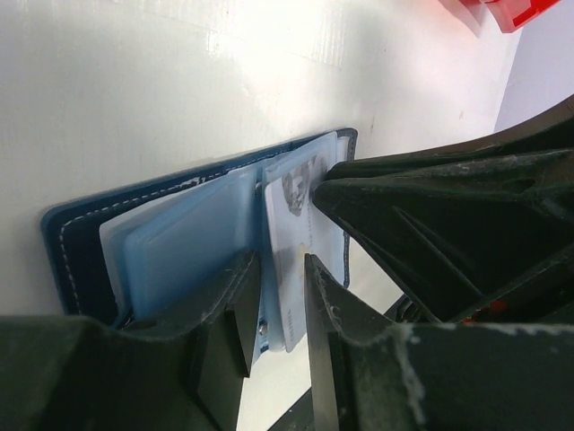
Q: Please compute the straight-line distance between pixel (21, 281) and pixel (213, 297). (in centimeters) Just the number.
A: 4.8
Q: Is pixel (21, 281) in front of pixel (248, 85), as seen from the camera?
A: yes
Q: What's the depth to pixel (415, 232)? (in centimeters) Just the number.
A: 14.6
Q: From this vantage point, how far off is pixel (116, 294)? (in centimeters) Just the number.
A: 10.7
